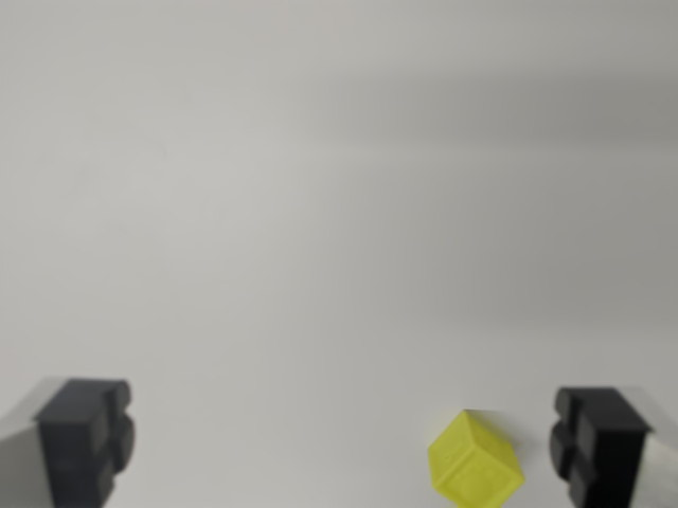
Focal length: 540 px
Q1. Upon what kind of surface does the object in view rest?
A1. A plain, light gray surface

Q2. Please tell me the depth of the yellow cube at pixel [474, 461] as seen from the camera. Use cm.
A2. approximately 44.0 centimetres

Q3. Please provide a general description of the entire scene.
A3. A single yellow cube rests on a plain, light gray surface near the bottom of the view. Two dark gripper fingers are visible at the lower left and lower right, held apart from each other. The remainder of the surface is empty, with soft shadows towards the upper right.

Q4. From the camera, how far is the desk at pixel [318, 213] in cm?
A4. approximately 45.0 centimetres

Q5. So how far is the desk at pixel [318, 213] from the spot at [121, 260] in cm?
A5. approximately 17.8 centimetres

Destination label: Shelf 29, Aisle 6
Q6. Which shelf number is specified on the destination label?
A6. The destination label specifies shelf 29.

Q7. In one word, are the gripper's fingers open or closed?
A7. Open

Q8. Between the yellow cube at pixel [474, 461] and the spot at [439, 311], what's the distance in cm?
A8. approximately 12.5 centimetres

